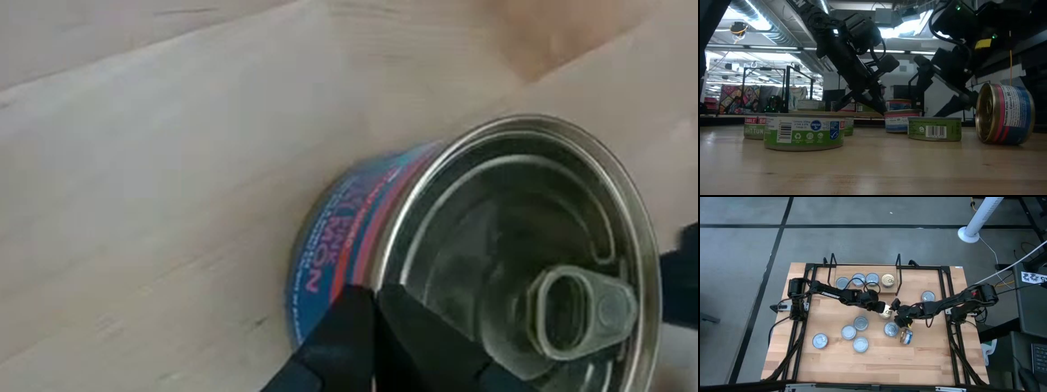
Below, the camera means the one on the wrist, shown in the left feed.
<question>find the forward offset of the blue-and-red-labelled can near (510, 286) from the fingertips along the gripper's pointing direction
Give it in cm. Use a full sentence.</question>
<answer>Depth-wise, along the approach, the blue-and-red-labelled can near (510, 286) lies in front of the fingers by 1.5 cm.</answer>
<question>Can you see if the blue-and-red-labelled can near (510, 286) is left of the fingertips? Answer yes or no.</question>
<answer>No</answer>
